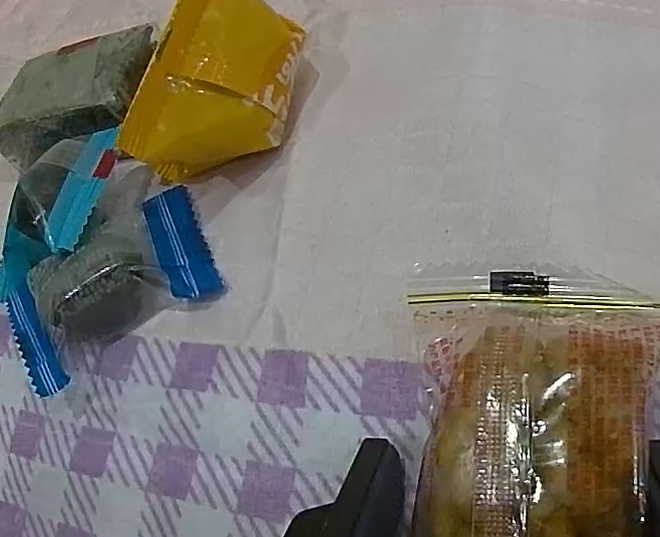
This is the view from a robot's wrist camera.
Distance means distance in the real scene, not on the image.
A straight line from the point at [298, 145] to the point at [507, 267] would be 2.8 inches long.
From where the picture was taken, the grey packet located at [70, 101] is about 6.9 inches away.
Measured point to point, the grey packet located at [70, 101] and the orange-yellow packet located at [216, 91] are 2.3 inches apart.
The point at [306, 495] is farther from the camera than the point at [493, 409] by 0.8 inches.
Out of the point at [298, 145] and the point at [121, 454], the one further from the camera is the point at [298, 145].
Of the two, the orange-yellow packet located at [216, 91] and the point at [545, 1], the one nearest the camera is the orange-yellow packet located at [216, 91].
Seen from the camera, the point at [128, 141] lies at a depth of 5.5 inches.
